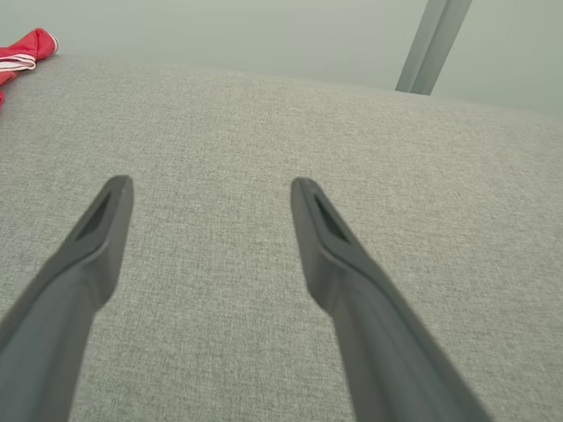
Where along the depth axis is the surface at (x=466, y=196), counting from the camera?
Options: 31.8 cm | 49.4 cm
31.8 cm
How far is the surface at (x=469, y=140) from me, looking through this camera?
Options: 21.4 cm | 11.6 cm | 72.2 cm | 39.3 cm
39.3 cm
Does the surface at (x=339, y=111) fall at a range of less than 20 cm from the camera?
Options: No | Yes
No
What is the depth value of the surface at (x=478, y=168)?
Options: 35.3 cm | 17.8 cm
35.3 cm
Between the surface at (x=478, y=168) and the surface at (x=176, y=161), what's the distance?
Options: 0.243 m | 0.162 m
0.243 m
